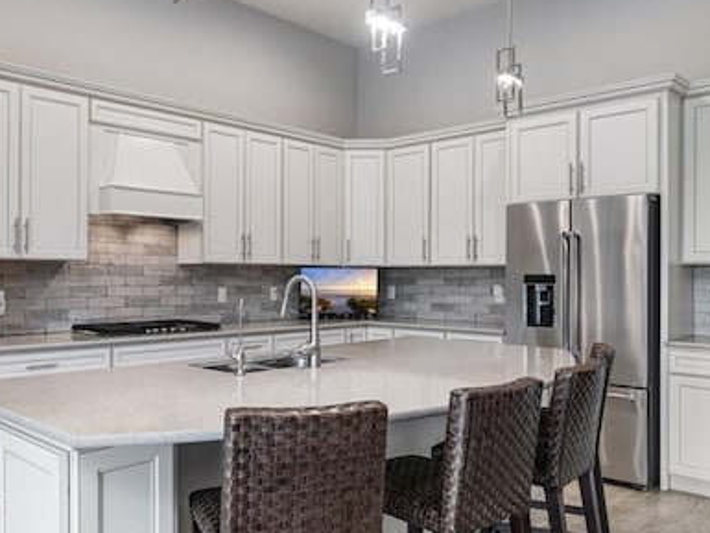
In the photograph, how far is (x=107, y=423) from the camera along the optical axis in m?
1.65

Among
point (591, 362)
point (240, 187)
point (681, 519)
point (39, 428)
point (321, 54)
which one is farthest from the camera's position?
point (321, 54)

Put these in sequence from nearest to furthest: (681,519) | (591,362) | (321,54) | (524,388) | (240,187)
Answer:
(524,388) → (591,362) → (681,519) → (240,187) → (321,54)

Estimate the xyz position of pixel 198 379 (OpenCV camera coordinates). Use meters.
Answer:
(-0.57, 0.41, 2.41)

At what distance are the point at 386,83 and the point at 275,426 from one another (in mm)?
5385

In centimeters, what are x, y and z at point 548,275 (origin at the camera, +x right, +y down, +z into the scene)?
(125, 6, 463)

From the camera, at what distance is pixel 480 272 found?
224 inches

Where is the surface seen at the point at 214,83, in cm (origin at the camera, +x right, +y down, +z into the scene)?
(-113, -147, 533)

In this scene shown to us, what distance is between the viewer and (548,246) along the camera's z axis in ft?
15.2

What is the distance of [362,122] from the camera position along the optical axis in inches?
262

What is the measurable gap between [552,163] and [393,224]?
58.4 inches

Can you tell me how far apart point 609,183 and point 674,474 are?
1801 mm

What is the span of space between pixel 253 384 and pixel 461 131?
3.62 m

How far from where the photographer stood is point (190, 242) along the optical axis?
487 cm

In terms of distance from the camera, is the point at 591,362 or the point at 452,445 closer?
the point at 452,445

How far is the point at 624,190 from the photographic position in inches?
175

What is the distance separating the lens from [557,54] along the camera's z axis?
540 centimetres

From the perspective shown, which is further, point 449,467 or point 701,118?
point 701,118

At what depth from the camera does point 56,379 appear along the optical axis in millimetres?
2355

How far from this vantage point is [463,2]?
5.65m

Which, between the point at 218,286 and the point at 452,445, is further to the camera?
the point at 218,286

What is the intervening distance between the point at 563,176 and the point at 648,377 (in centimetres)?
138

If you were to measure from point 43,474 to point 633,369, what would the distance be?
3.59 meters
